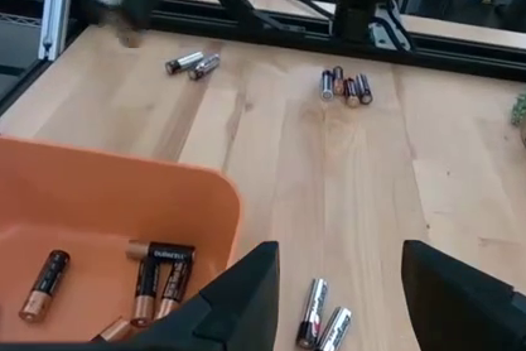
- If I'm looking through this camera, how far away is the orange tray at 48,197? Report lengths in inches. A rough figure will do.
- approx. 12 in
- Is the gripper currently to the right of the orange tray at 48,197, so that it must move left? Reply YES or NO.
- YES
